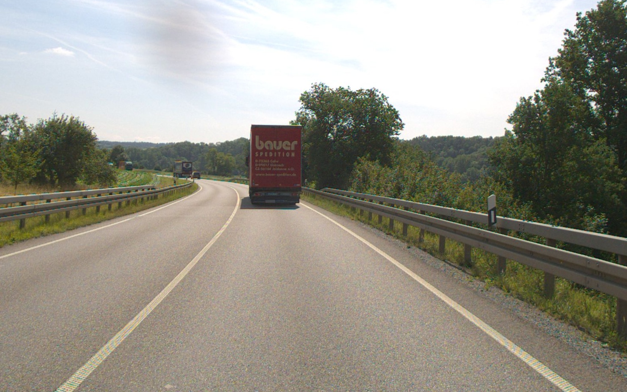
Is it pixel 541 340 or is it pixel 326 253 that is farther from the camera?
pixel 326 253

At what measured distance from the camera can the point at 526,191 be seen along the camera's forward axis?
39.8 metres

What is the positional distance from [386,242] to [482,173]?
90.4 ft

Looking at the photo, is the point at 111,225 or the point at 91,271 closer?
the point at 91,271

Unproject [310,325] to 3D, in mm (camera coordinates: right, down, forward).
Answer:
(-33, 1235, 6989)

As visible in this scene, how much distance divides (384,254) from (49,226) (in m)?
9.88

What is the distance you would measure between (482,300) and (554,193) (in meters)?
33.5

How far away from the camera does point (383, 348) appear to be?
6112mm

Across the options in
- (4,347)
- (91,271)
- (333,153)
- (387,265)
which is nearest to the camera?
(4,347)

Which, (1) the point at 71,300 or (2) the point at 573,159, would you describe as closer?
(1) the point at 71,300

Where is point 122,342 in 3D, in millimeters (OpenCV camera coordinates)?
(-1724, 1258, 6245)

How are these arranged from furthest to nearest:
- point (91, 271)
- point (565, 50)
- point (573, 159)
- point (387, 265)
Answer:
point (565, 50) > point (573, 159) > point (387, 265) > point (91, 271)

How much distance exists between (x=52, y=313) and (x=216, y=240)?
8329mm

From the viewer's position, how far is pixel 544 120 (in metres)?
40.5

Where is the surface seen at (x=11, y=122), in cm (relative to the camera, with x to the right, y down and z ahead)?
(-3157, -738, 7172)

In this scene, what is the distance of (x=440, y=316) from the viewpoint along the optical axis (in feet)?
24.5

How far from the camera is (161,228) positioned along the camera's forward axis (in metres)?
18.9

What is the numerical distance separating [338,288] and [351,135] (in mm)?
51302

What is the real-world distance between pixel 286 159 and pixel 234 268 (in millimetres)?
22977

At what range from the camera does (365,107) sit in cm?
5984

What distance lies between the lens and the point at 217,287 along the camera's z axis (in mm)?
9293

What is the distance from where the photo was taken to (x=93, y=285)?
9349 mm

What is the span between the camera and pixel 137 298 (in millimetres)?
8346
